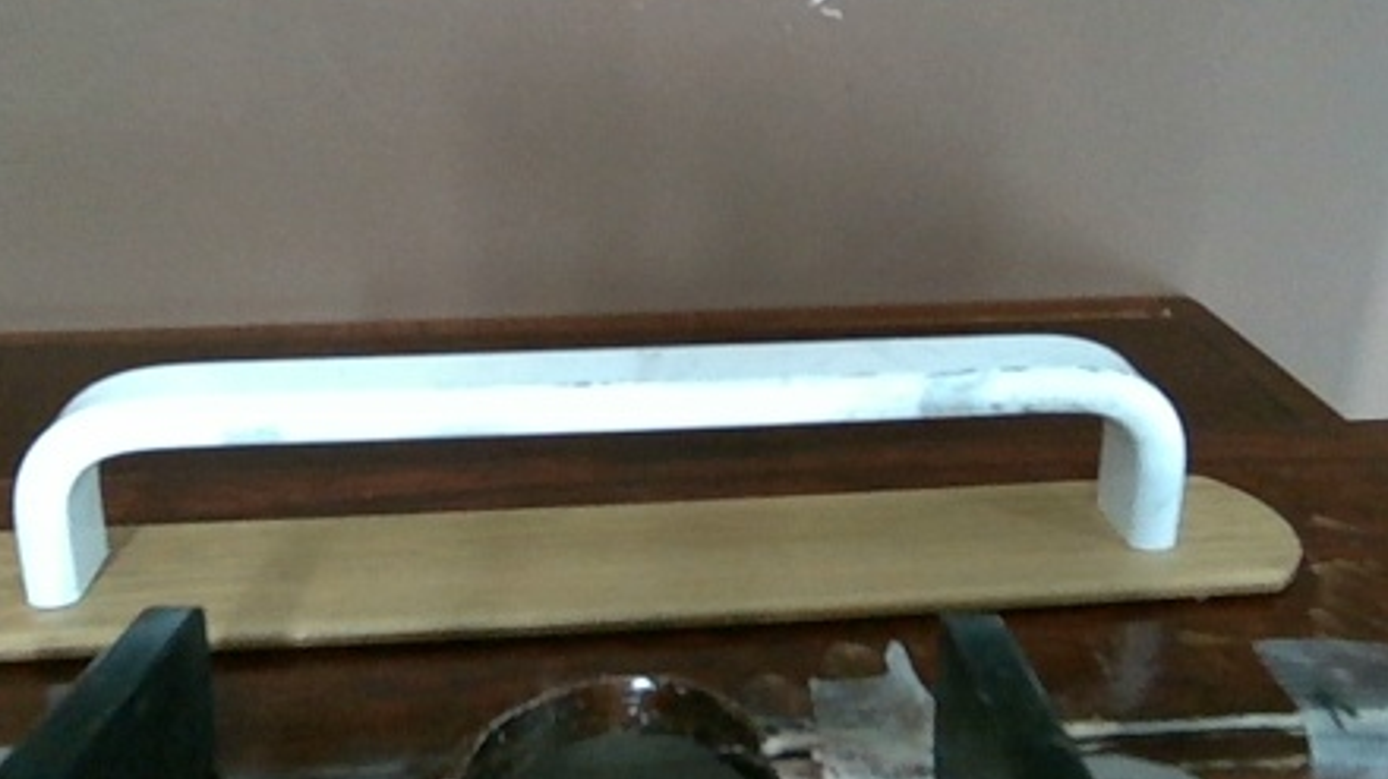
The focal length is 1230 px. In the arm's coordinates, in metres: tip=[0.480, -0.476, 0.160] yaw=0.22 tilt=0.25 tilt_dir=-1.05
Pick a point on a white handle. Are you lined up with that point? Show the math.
White handle: at (582, 414)
Spot straight below the gripper: (575, 622)
Offset right in the picture ≈ 0.002 m
Offset up in the picture ≈ 0.028 m
Picture right, in the arm's axes = (cos(yaw), sin(yaw)) = (cos(0.22), sin(0.22)) = (0.976, 0.218)
Picture up, in the arm's axes = (-sin(yaw), cos(yaw)) = (-0.218, 0.976)
Move = offset right × picture right + offset up × picture up = 0.002 × (0.976, 0.218) + 0.028 × (-0.218, 0.976) = (-0.004, 0.028) m
Goal = tip + move = (0.480, -0.476) + (-0.004, 0.028) = (0.476, -0.448) m
Distance to move = √((-0.004)² + 0.028²) = 0.028 m
Lined up (within 0.02 m)? 0.028 ≥ 0.02, so no
